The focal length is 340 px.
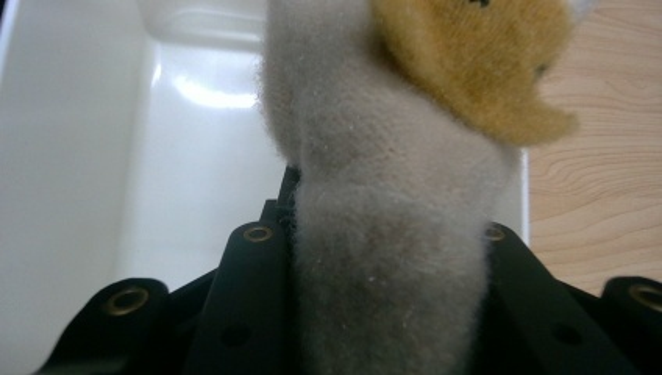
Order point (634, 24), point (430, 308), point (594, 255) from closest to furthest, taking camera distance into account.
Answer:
point (430, 308), point (594, 255), point (634, 24)

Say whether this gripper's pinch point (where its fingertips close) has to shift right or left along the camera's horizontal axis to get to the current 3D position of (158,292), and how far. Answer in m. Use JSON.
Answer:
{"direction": "left", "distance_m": 0.043}

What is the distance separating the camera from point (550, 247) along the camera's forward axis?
0.25 metres

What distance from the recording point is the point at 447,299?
0.203 feet

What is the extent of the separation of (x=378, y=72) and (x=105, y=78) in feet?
0.59

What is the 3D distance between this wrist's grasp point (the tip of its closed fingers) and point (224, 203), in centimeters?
12.7

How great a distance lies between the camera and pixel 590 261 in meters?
0.26

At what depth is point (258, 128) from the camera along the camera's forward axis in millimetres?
222

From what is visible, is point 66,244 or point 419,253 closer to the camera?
point 419,253

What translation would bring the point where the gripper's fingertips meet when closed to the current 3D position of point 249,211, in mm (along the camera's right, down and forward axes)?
(-62, 13, 103)

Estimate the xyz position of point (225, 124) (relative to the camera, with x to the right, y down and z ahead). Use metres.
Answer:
(-0.068, -0.041, 0.219)

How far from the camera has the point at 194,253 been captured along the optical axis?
0.675 ft

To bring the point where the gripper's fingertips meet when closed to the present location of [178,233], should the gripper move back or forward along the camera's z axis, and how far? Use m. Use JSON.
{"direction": "forward", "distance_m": 0.094}

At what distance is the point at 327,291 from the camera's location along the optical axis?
0.213ft

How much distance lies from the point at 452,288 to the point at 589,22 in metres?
0.34

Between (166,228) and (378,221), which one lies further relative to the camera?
(166,228)

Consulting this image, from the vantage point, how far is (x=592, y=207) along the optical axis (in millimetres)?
262

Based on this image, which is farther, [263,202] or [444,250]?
[263,202]

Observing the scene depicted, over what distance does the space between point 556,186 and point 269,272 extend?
0.27 meters

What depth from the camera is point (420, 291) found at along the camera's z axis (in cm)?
6.1

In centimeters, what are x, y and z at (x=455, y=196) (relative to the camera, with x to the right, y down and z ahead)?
(2.4, 0.2, 6.5)

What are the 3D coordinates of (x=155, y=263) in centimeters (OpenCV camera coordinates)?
(-10.5, 4.5, 20.1)

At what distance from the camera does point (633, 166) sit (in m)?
0.27

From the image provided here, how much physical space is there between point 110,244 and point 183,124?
0.273 ft

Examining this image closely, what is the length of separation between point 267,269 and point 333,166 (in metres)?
0.03

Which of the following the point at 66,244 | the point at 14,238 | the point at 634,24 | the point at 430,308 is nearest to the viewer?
the point at 430,308
